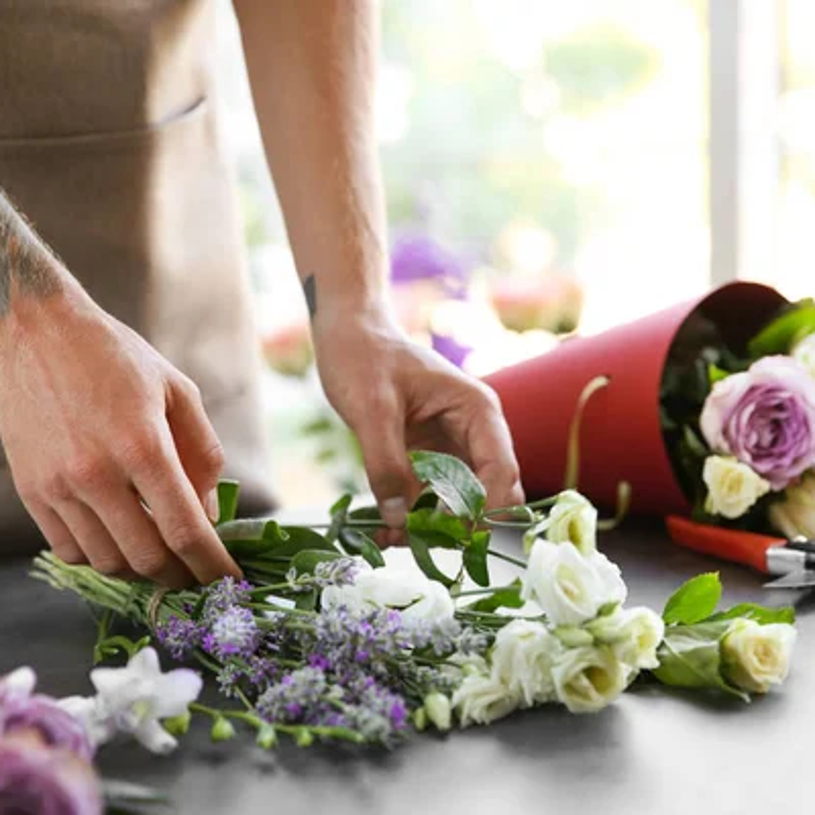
Check whether the distance from the camera to the purple rose @ (3,718) exceeds 40 centimeters. Reply YES or NO.
Answer:
YES.
Is the camera closer to the spot at pixel (542,306) than to the white freesia @ (137,701)? Reply YES or NO.
Answer:
NO.
Tell me if the spot at pixel (76,455) is farther away than the spot at pixel (23,58). Reply YES or NO.
Answer:
NO.
please estimate depth for the paper cone wrapper
Answer:
137 centimeters.
distance camera the spot at pixel (320,139)
Answer:
148 centimeters.
Measure the white freesia @ (137,701) to the paper cone wrapper @ (618,402), straight line.
Answer:
53 centimeters.
